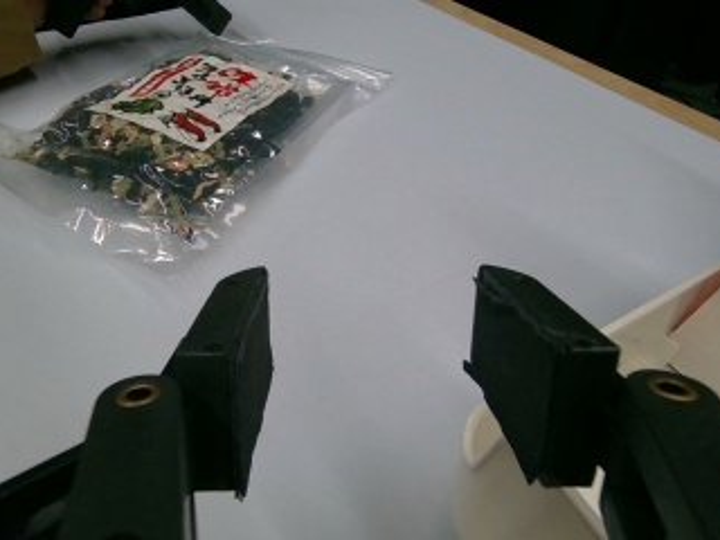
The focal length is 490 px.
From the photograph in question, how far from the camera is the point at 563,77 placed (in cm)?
44.5

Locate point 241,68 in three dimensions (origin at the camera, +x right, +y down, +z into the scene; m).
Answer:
(-0.096, -0.163, 0.389)

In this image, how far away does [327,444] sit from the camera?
0.664 ft

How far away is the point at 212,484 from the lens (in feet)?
0.234

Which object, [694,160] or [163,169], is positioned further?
[694,160]

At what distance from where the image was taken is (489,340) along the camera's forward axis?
0.092 m

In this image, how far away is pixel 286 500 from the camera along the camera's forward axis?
18.6cm

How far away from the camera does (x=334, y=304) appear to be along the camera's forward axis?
252mm

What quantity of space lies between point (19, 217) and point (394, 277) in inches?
9.03

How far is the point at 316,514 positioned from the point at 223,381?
138 millimetres

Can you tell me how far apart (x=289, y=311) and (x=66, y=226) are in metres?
0.149

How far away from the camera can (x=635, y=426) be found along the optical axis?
65mm

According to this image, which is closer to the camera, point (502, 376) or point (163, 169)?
point (502, 376)

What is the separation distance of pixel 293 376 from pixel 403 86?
29.0 cm

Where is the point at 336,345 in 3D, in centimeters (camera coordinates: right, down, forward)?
(-1.2, 3.6, 23.6)

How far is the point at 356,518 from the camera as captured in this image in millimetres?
184

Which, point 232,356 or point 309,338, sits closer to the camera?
point 232,356

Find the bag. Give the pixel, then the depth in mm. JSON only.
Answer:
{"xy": [178, 124], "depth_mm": 318}
